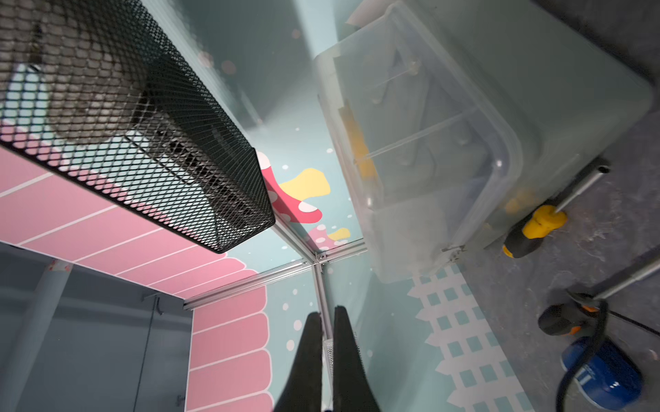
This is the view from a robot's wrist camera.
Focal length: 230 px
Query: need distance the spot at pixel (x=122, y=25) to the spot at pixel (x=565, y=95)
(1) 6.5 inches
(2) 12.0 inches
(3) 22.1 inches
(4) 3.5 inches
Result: 2
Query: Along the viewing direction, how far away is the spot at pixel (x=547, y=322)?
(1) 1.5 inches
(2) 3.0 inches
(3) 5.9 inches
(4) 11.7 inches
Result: 4
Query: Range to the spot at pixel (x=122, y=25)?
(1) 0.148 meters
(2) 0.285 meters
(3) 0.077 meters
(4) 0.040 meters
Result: 1
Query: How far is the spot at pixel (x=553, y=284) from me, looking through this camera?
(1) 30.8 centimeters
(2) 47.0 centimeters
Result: 1
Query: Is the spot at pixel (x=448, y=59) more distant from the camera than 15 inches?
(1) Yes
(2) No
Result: 2
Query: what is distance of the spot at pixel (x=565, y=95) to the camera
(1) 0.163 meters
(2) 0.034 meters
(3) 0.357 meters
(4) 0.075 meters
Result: 1
